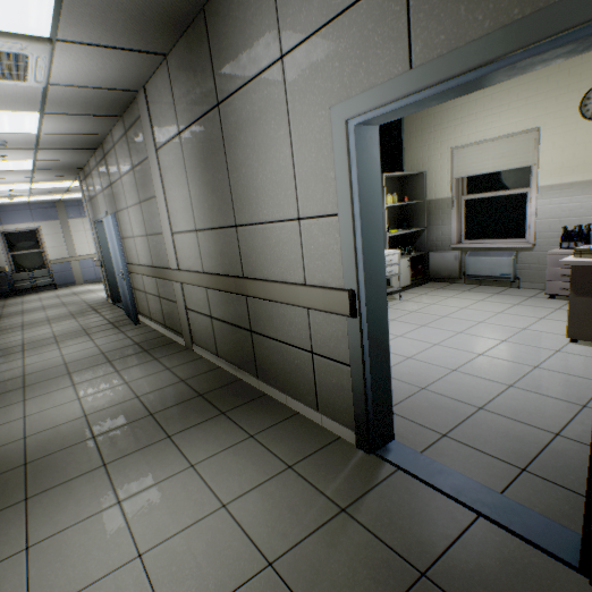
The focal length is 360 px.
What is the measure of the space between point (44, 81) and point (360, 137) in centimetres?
352

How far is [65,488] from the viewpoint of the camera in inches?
94.1

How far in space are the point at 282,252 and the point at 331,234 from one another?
57cm

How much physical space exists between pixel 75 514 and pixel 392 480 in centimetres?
199

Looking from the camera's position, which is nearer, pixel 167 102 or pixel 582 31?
pixel 582 31

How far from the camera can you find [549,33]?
1.29 metres

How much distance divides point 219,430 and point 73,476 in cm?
109

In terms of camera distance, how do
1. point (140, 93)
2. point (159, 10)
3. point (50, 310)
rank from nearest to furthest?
point (159, 10)
point (140, 93)
point (50, 310)

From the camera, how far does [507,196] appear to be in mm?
6291

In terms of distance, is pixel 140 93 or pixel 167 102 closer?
pixel 167 102

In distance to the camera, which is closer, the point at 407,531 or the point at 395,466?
the point at 407,531

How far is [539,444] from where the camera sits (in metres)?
2.43

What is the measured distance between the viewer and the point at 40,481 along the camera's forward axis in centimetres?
248

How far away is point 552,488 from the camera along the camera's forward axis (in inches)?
81.1

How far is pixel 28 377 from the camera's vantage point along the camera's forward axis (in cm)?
459

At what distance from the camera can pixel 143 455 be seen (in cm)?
268

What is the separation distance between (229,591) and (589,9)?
2578mm

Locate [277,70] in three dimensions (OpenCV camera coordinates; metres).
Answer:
(-0.13, -1.46, 2.41)

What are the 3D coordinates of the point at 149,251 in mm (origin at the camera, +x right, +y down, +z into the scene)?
(-2313, -691, 5590)

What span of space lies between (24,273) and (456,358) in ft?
49.6

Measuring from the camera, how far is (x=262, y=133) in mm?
2679

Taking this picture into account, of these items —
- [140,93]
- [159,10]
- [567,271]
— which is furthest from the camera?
[567,271]

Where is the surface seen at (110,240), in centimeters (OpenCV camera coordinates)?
(-369, -108, 704)
